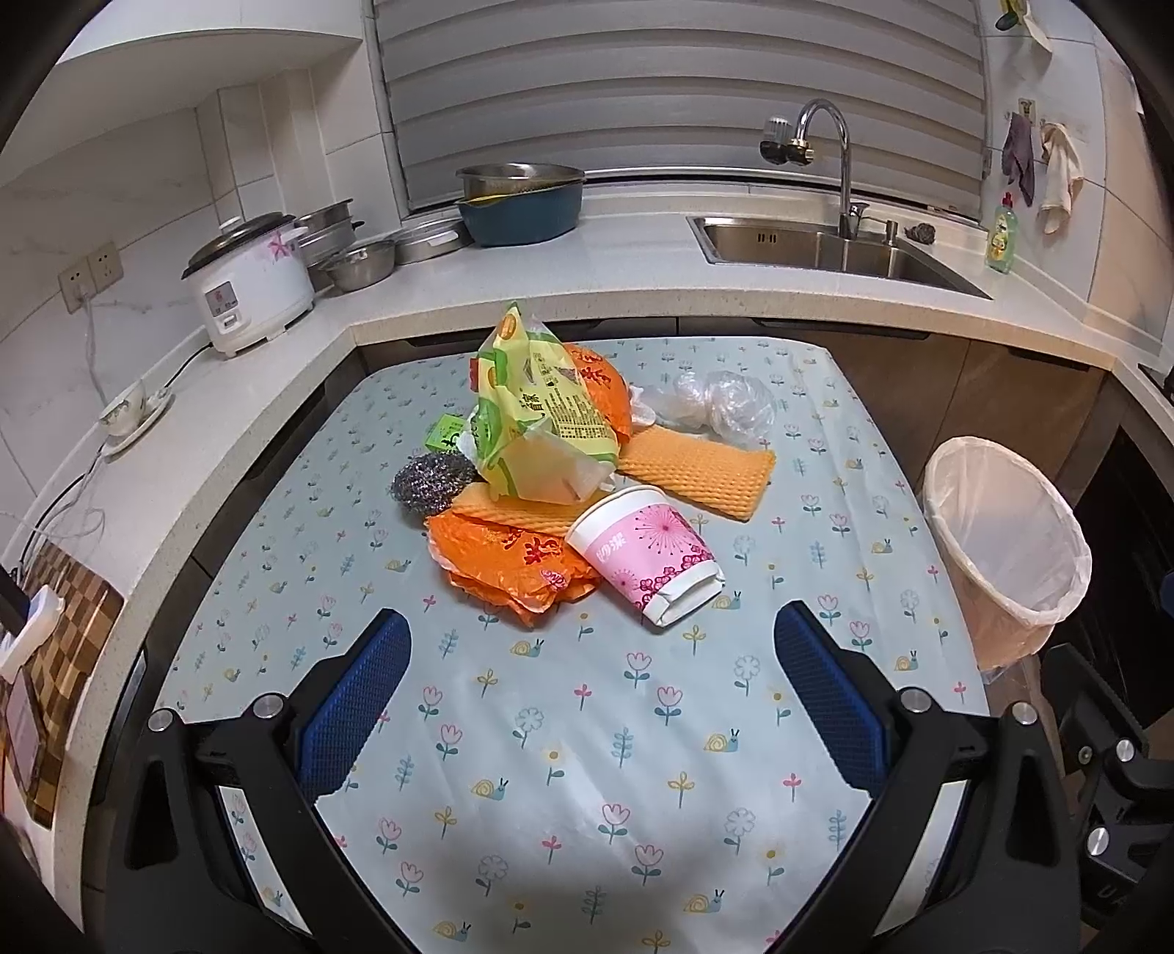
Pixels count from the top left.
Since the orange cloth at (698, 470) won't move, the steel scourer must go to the right in the image to meet it.
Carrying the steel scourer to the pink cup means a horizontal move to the right in the frame.
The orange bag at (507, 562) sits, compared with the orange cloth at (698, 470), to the left in the photo.
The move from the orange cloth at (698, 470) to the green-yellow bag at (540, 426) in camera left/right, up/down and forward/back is 11.6 centimeters to the left, 2.5 centimeters up and 8.6 centimeters back.
